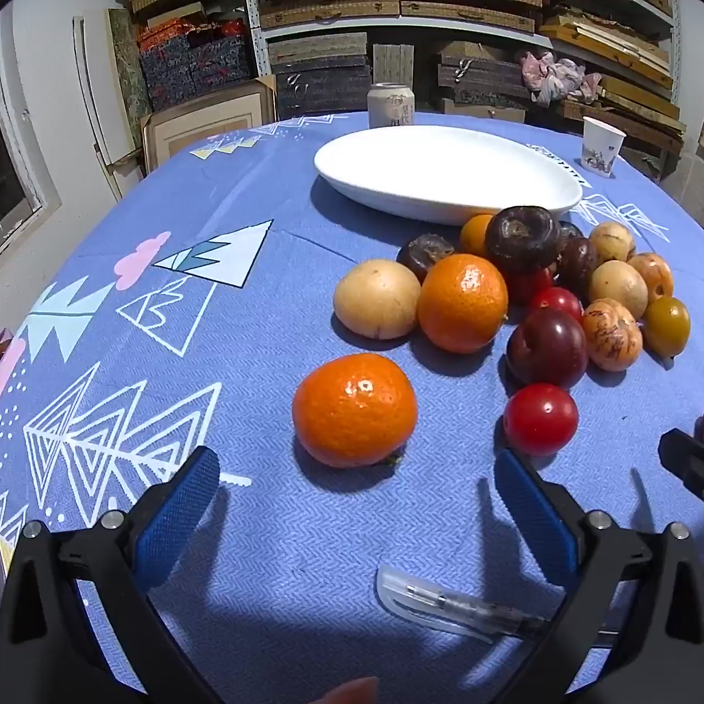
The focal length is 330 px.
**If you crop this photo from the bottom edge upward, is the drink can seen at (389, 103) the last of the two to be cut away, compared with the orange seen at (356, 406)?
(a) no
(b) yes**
b

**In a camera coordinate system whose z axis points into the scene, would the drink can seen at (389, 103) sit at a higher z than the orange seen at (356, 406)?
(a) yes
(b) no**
a

